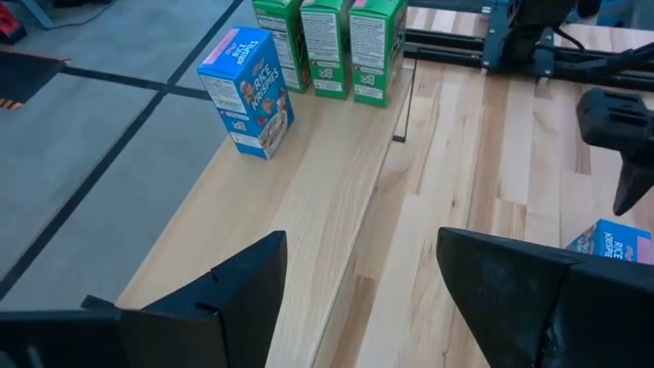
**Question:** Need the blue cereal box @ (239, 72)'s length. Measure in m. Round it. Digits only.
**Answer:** 0.13

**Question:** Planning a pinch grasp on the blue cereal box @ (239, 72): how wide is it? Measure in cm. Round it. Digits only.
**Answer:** 8

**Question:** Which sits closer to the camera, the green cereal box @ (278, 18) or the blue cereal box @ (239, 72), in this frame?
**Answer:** blue cereal box

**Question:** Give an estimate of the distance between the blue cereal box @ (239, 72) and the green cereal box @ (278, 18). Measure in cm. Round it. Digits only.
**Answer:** 11

